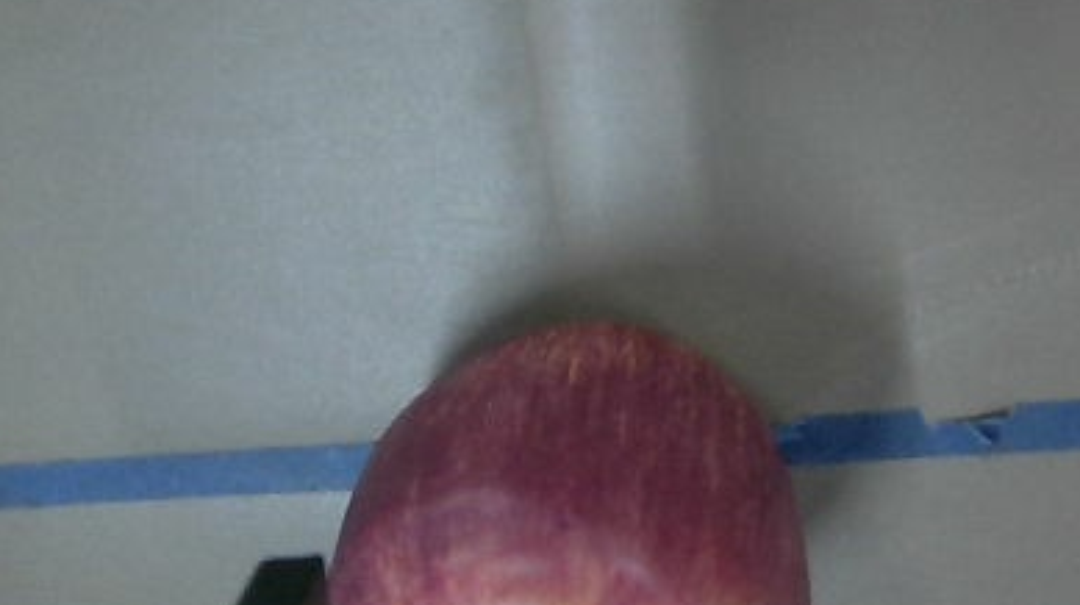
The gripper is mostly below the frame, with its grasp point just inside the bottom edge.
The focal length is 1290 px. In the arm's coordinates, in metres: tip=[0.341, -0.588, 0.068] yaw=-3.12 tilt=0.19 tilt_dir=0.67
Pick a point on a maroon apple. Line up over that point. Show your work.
Maroon apple: pixel (573, 592)
Spot straight below the gripper: (731, 458)
Offset right in the image: about -0.020 m
Offset up in the image: about -0.010 m
Image right, in the arm's axes = (cos(yaw), sin(yaw)) = (cos(-3.12), sin(-3.12)) = (-1.000, -0.022)
Image up, in the arm's axes = (-sin(yaw), cos(yaw)) = (0.022, -1.000)
Move = offset right * image right + offset up * image up = -0.020 * (-1.000, -0.022) + (-0.010) * (0.022, -1.000) = (0.020, 0.010) m
Goal = tip + move = (0.341, -0.588) + (0.020, 0.010) = (0.361, -0.578) m
Distance to move = sqrt(0.020^2 + 0.010^2) = 0.022 m
Lined up before moving (within 0.02 m)? 0.022 >= 0.02, so no
